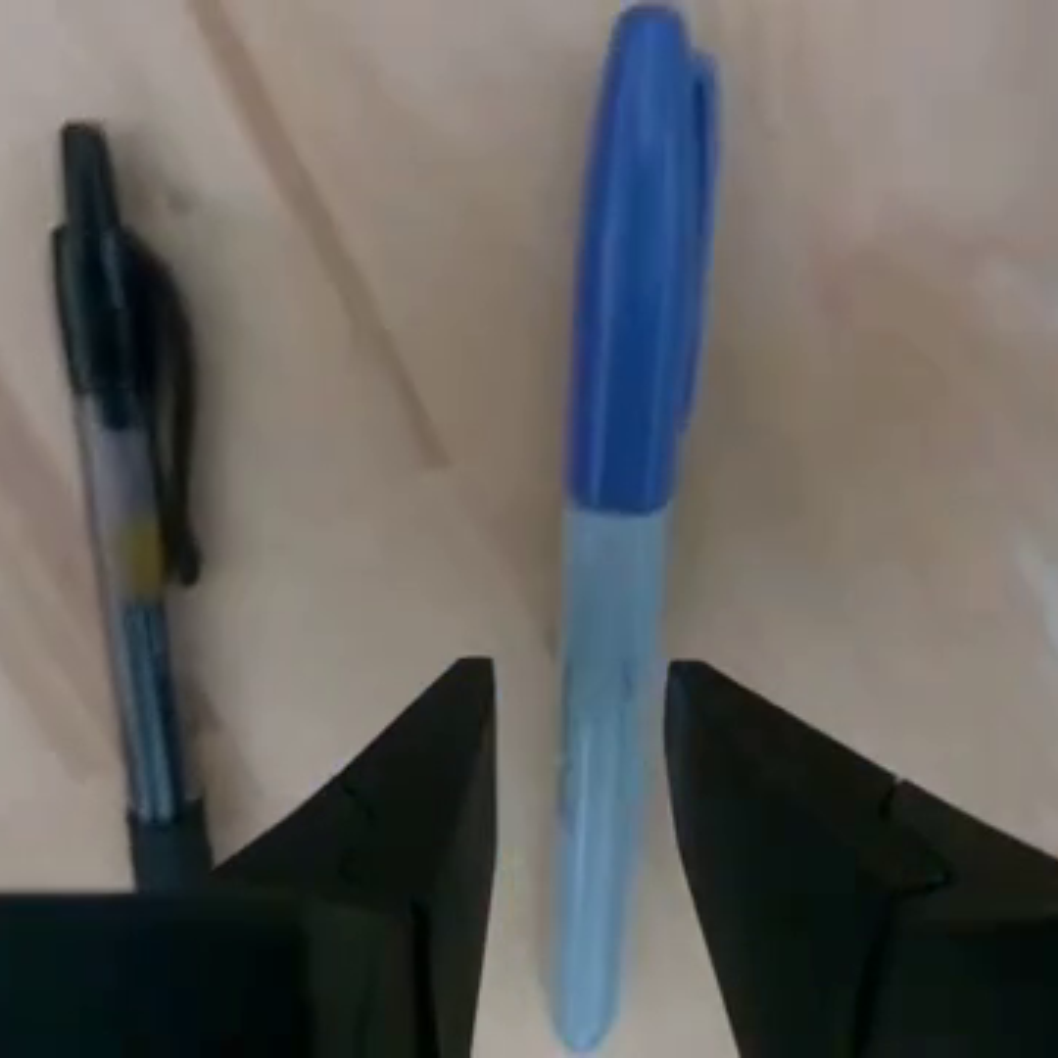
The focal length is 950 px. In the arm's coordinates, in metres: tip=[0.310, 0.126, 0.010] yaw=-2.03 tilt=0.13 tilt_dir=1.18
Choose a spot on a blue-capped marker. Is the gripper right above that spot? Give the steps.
Blue-capped marker: at (621, 442)
Going straight down, the gripper lands at: (578, 660)
Error right in the picture ≈ 0.004 m
Error up in the picture ≈ 0.028 m
Picture right, in the arm's axes = (cos(yaw), sin(yaw)) = (cos(-2.03), sin(-2.03)) = (-0.443, -0.896)
Picture up, in the arm's axes = (-sin(yaw), cos(yaw)) = (0.896, -0.443)
Move = error right × picture right + error up × picture up = 0.004 × (-0.443, -0.896) + 0.028 × (0.896, -0.443) = (0.023, -0.016) m
New position = tip + move = (0.310, 0.126) + (0.023, -0.016) = (0.333, 0.110) m
Distance to move = √(0.023² + (-0.016)²) = 0.028 m
Lined up (within 0.02 m)? 0.028 ≥ 0.02, so no
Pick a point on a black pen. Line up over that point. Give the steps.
Black pen: at (127, 530)
Going straight down, the gripper lands at: (578, 660)
Error right in the picture ≈ -0.058 m
Error up in the picture ≈ 0.013 m
Picture right, in the arm's axes = (cos(yaw), sin(yaw)) = (cos(-2.03), sin(-2.03)) = (-0.443, -0.896)
Picture up, in the arm's axes = (-sin(yaw), cos(yaw)) = (0.896, -0.443)
Move = error right × picture right + error up × picture up = -0.058 × (-0.443, -0.896) + 0.013 × (0.896, -0.443) = (0.037, 0.046) m
New position = tip + move = (0.310, 0.126) + (0.037, 0.046) = (0.347, 0.172) m
Distance to move = √(0.037² + 0.046²) = 0.059 m
Lined up before the move (within 0.02 m)? 0.059 ≥ 0.02, so no
